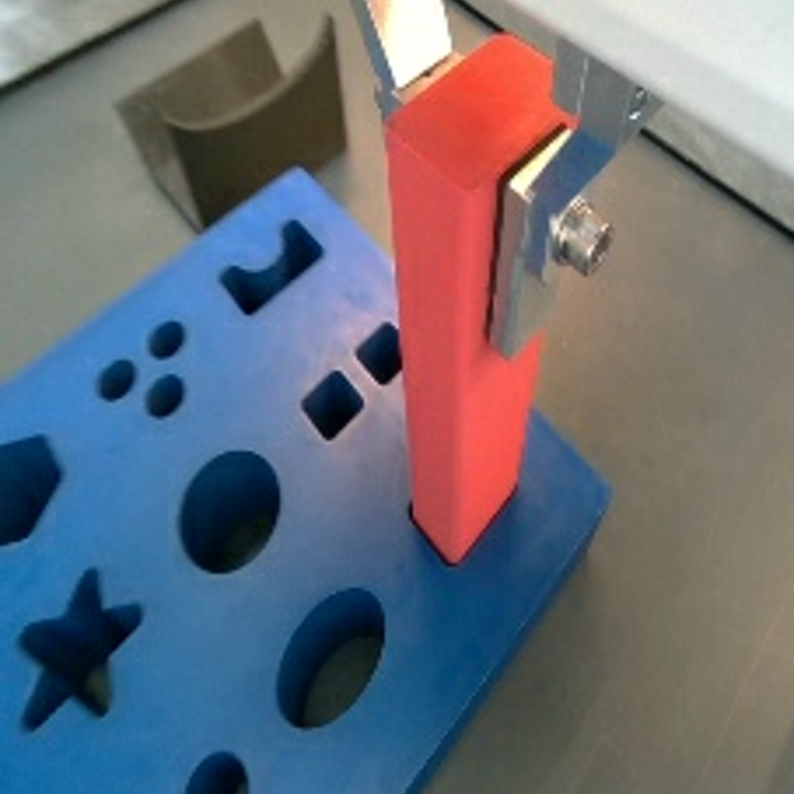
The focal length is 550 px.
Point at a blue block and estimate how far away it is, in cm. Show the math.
Pixel: (208, 494)
Edges: (29, 372), (420, 777)
Apparent size = sqrt((420 - 29)^2 + (777 - 372)^2) = 563 px
True size ≈ 22.9 cm
Distance from the camera = focal length * true size / apparent size = 550 * 22.9 / 563 = 22.4 cm
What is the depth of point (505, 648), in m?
0.21
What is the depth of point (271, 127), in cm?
35.2
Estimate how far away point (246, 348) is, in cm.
26.8
